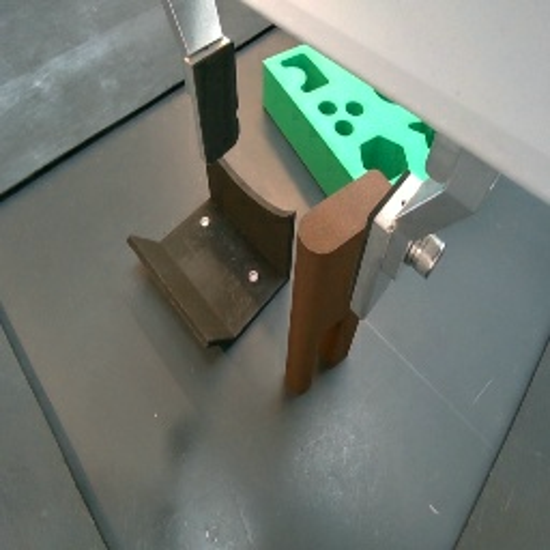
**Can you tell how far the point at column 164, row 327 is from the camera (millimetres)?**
Around 320mm

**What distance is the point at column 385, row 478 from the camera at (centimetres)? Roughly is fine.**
Around 27cm

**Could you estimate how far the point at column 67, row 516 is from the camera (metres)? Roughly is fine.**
Around 0.23m

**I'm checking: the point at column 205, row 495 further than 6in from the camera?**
Yes

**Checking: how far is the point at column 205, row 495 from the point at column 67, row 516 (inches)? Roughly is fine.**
Around 4in

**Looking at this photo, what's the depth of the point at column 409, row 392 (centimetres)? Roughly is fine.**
Around 30cm

